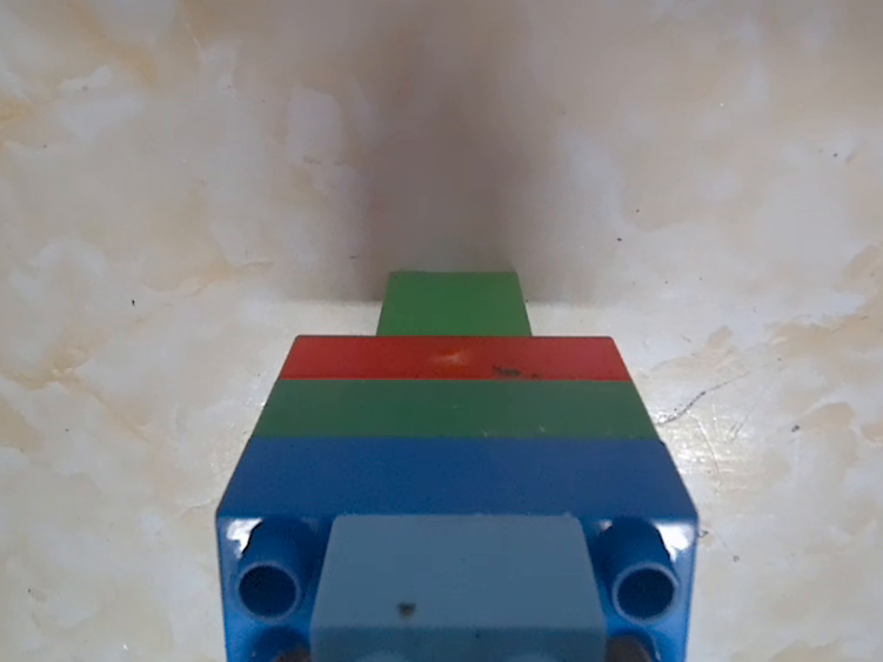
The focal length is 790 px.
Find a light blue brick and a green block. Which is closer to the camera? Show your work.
Light blue brick: at (459, 601), depth: about 8.6 cm
Green block: at (459, 419), depth: about 12.4 cm
Depths: 8.6 < 12.4
Answer: light blue brick
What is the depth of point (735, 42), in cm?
18.0
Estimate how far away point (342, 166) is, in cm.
18.7
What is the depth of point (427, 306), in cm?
17.6
